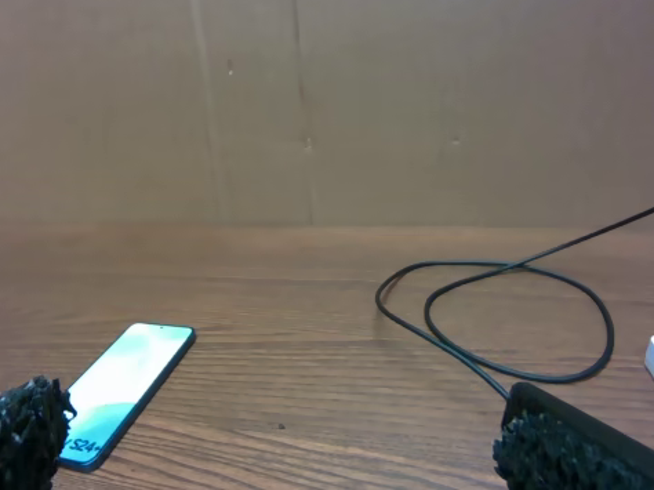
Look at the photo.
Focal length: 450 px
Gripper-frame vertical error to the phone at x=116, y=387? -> Down by 19.5 centimeters.
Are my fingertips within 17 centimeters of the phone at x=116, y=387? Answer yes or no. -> No.
